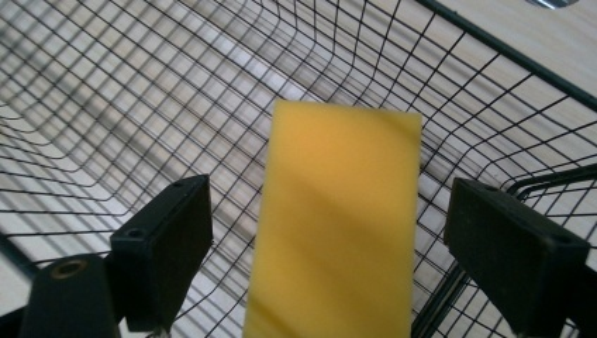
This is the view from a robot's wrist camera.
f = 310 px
Is the point at (185,165) nearer to the point the photo was taken from than the point at (344,310)? Reply YES or NO. NO
Can you measure the point at (344,310) to the point at (321,89)? Use a full sentence. Taking depth into account, the point at (344,310) and the point at (321,89) are 12 cm apart.
How much distance separates the camera from the point at (321,89)? Use a full sentence. Relative to the camera, the point at (321,89) sits at a depth of 18 cm.
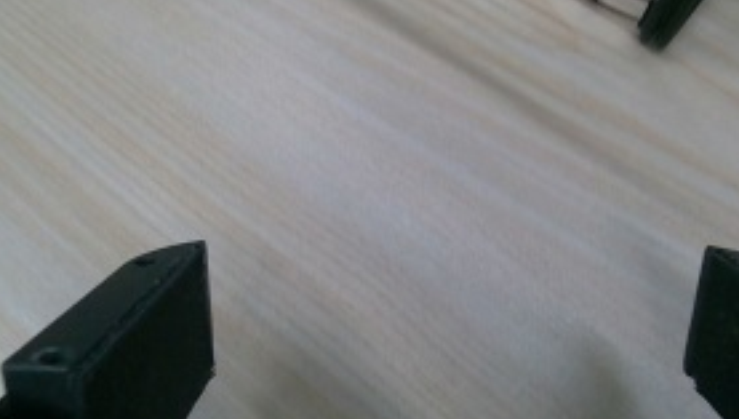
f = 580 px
Is the point at (86,326) nearer to the point the photo was taken from than the point at (374,353)? Reply YES or NO. YES
Can you measure the point at (161,390) to the point at (374,353)? Use a full sentence. Taking depth into account, the point at (161,390) and the point at (374,353) are 5 cm apart.
How much distance separates the camera from the point at (236,94)? Use a full sentence. Relative to the camera, the point at (236,94) sits at a depth of 14 cm.
